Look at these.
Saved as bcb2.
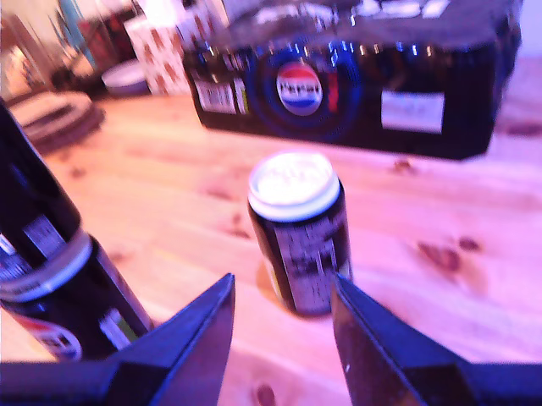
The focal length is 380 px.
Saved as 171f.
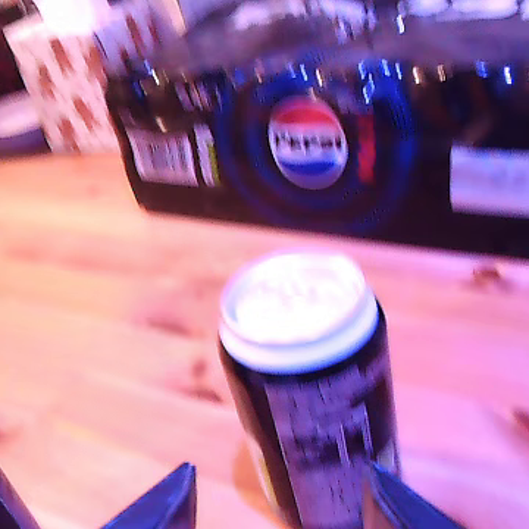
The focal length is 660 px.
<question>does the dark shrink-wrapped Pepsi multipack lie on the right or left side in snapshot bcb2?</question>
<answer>right</answer>
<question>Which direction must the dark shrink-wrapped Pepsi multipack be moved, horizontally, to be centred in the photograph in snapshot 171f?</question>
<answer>left</answer>
